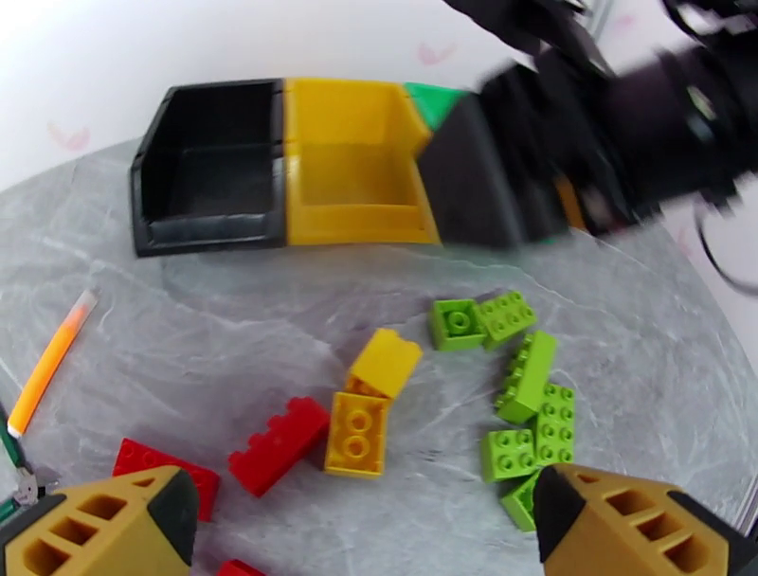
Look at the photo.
- the orange marker depth along approach from the jaw tips: 11.5 cm
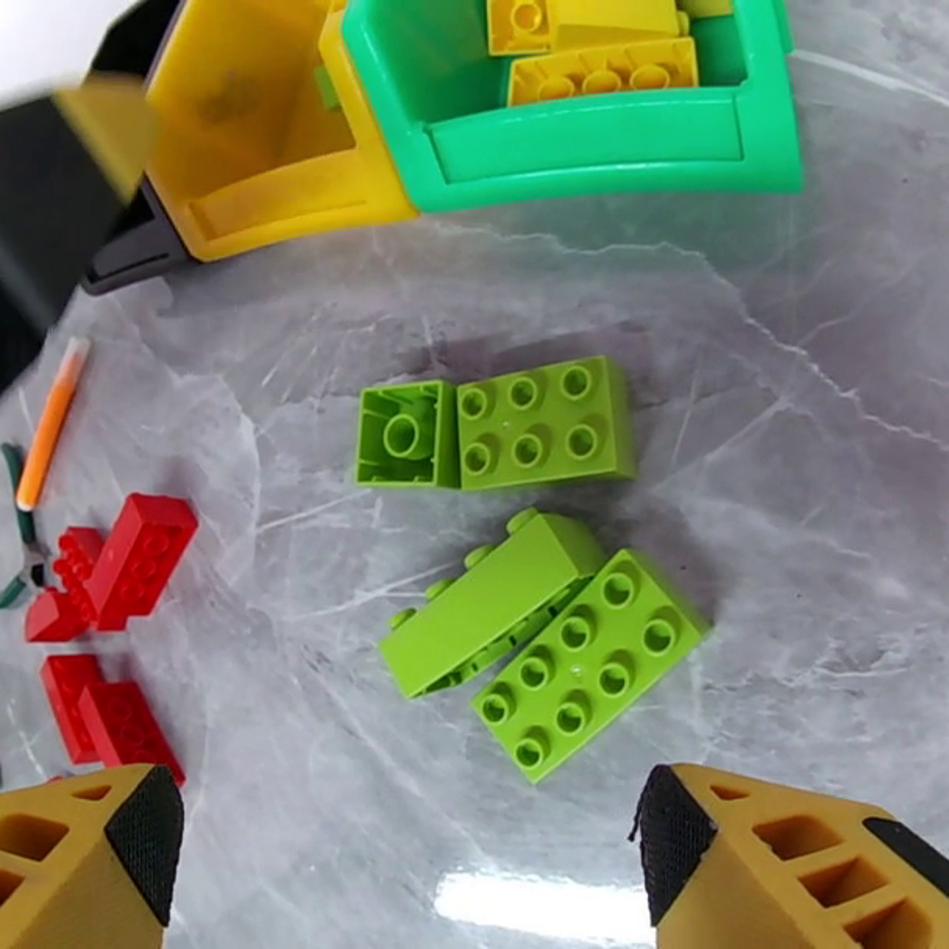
- the green brick at <628, 628> depth along approach from the jaw tips: 6.4 cm
